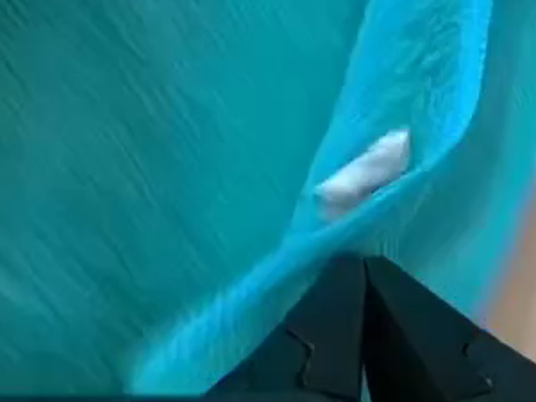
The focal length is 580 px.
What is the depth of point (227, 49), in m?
0.120
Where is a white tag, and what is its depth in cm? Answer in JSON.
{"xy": [365, 165], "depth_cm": 12.2}
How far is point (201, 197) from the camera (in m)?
0.113
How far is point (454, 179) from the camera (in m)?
0.138
